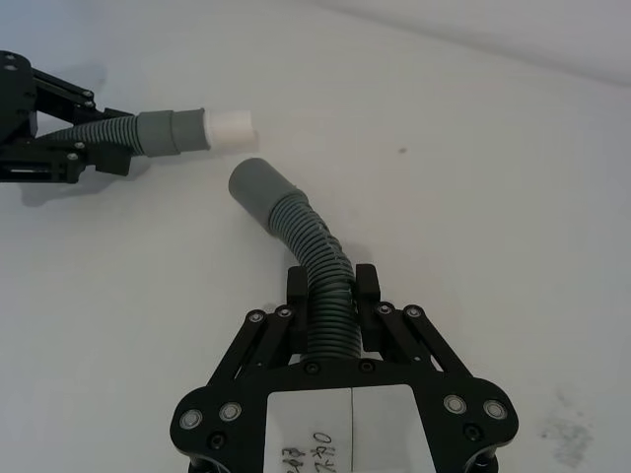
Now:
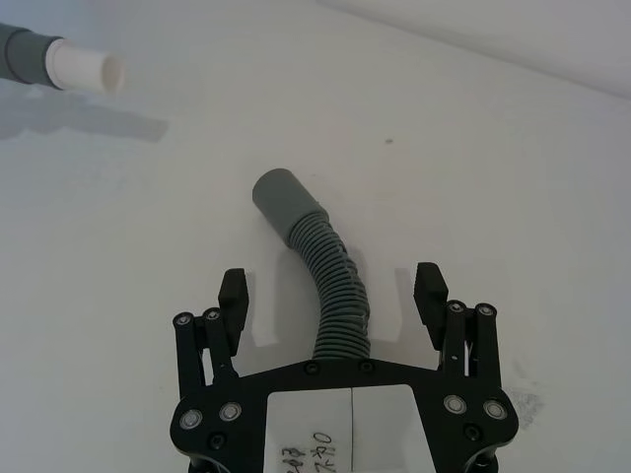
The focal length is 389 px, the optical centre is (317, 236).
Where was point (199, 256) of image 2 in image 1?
[208, 286]
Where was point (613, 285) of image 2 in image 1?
out of view
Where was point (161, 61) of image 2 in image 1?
[158, 70]
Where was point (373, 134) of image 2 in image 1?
[388, 139]
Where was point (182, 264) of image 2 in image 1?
[190, 296]
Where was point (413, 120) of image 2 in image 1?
[431, 122]
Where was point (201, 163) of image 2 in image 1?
[205, 180]
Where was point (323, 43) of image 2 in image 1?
[330, 41]
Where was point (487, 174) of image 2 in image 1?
[516, 179]
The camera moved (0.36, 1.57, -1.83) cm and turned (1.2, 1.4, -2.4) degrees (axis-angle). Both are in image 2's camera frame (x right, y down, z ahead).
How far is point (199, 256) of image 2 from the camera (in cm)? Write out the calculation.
Same point in image 1: (208, 286)
Lens distortion: small
Corrected for the turn = (208, 286) rotated by (-1.2, -1.4, 2.4) degrees = (195, 290)
Parallax in y = 290 − 256 = 34 px
Pixels from centre = 290 − 236 = 54 px
Depth = (focal length × move down − pixels from centre × move ahead) ÷ parallax = (389 × 1.57 − 54 × (-1.83)) ÷ 34 = (610.73 − (-98.82)) ÷ 34 = 709.55 ÷ 34 = 20.9 cm
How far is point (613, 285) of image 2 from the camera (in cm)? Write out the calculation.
Same point in image 1: out of view, so can't triangulate
Estimated depth ≈ 20.9 cm
